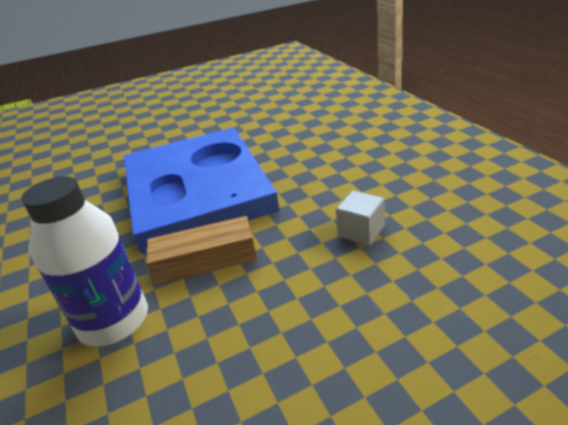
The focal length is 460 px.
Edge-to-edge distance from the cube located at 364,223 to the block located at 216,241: 67 millimetres
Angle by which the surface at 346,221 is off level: 90°
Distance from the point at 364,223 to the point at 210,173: 169 millimetres
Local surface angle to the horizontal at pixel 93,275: 90°
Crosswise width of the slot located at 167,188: 31 millimetres
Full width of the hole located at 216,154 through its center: 53 millimetres
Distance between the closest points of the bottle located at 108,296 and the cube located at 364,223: 153 millimetres
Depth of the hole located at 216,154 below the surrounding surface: 14 millimetres
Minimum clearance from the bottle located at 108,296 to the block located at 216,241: 12 millimetres
